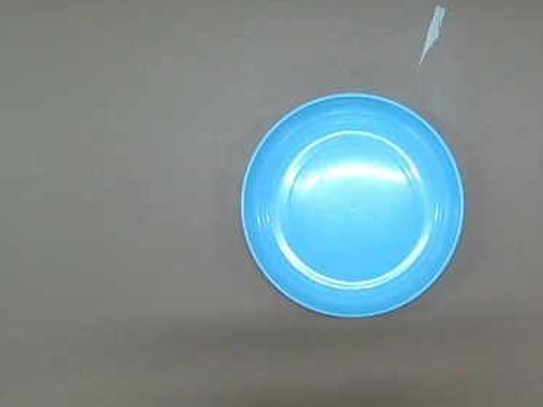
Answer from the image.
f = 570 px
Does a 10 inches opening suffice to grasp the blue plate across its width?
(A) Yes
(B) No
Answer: A
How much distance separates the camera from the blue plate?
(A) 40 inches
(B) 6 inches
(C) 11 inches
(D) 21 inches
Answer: D
